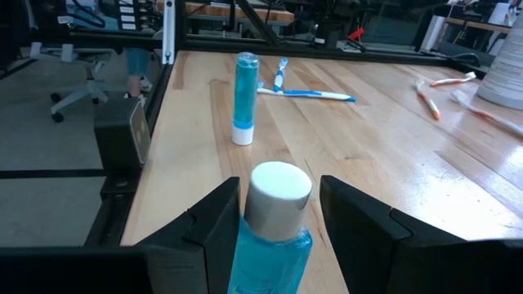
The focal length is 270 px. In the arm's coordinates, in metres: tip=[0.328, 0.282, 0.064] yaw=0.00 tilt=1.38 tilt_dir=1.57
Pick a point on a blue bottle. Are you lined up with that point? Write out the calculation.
Blue bottle: at (276, 220)
Going straight down, the gripper lands at: (285, 189)
Error right in the picture ≈ -0.005 m
Error up in the picture ≈ -0.020 m
Picture right, in the arm's axes = (cos(yaw), sin(yaw)) = (cos(0.00), sin(0.00)) = (1.000, 0.000)
Picture up, in the arm's axes = (-sin(yaw), cos(yaw)) = (0.000, 1.000)
Move = error right · picture right + error up · picture up = -0.005 · (1.000, 0.000) + (-0.020) · (0.000, 1.000) = (-0.005, -0.020) m
Goal = tip + move = (0.328, 0.282) + (-0.005, -0.020) = (0.323, 0.262) m
Length of the move = √((-0.005)² + (-0.020)²) = 0.021 m
Lined up (within 0.02 m)? 0.021 ≥ 0.02, so no
